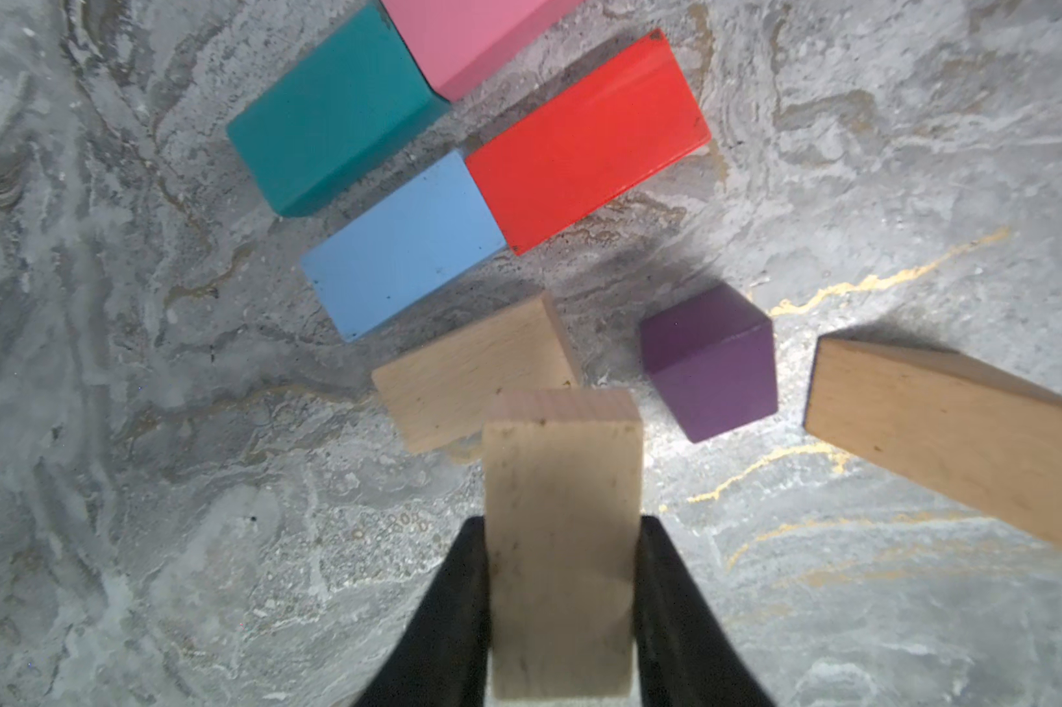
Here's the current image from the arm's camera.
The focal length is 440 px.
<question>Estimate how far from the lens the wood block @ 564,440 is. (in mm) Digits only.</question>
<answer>80</answer>
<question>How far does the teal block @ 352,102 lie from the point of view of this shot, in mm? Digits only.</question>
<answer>120</answer>
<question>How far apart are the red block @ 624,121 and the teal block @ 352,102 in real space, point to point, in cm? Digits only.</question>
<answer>8</answer>
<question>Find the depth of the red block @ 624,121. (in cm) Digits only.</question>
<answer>11</answer>
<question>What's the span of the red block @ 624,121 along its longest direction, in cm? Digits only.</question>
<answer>6</answer>
